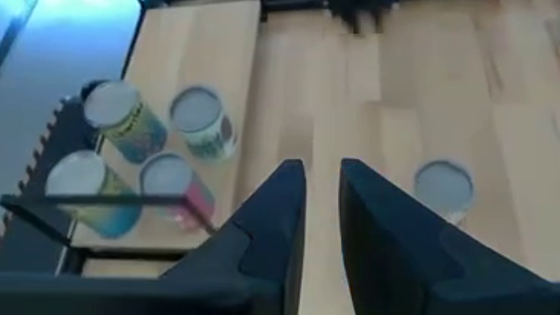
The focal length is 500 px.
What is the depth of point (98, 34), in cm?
218.7
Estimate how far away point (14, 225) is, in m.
1.666
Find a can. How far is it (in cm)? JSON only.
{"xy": [120, 113], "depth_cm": 58.2}
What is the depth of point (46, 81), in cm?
207.6
